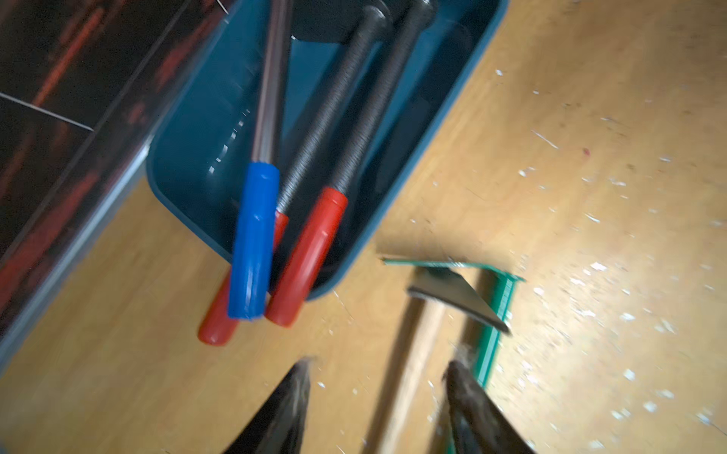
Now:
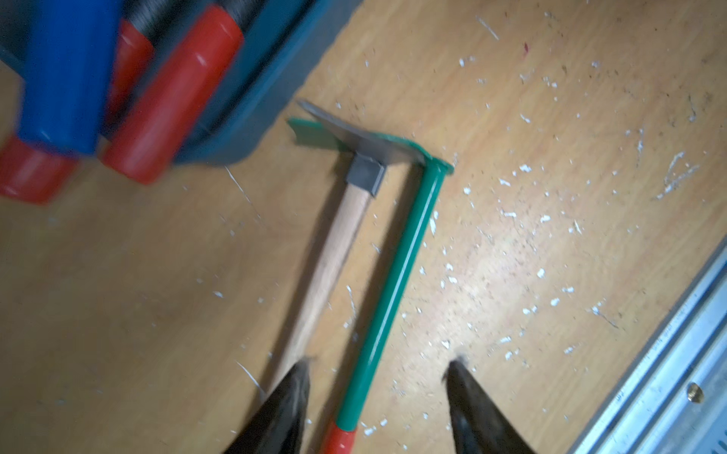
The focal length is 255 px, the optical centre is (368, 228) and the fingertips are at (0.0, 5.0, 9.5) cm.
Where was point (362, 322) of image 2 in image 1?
[445, 416]
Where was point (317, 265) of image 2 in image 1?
[405, 368]
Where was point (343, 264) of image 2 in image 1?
[426, 365]
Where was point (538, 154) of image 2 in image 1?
[612, 252]
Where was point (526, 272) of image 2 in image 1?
[612, 373]
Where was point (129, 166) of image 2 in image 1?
[281, 319]
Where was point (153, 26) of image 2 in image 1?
[288, 205]
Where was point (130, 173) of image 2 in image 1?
[280, 323]
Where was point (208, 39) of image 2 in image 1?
[326, 214]
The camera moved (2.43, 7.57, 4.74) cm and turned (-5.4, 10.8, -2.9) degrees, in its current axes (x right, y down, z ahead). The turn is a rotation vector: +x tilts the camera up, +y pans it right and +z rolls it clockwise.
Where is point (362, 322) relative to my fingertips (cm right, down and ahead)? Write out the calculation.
Same point in image 1: (445, 416)
Lens distortion: small, but non-square pixels can throw off triangulation
Depth by eye ≈ 24.2 cm
Right of the camera ≈ -0.6 cm
Down from the camera ≈ 8.4 cm
Offset = (right, down, depth) - fingertips = (-0.6, 8.4, 24.2) - (0.0, 5.0, 9.5) = (-0.6, 3.4, 14.7) cm
Between the fingers? no
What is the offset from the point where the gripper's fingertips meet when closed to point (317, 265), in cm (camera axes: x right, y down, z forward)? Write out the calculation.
Same point in image 1: (405, 368)
Lens distortion: small, but non-square pixels can throw off triangulation
Depth by eye ≈ 21.6 cm
Right of the camera = (x - centre x) × depth / focal length = (317 - 368) × 21.6 / 255 = -4.3 cm
Down from the camera = (y - centre y) × depth / focal length = (265 - 228) × 21.6 / 255 = 3.1 cm
Offset = (right, down, depth) - fingertips = (-4.3, 3.1, 21.6) - (0.0, 5.0, 9.5) = (-4.3, -1.9, 12.1) cm
Between the fingers? no
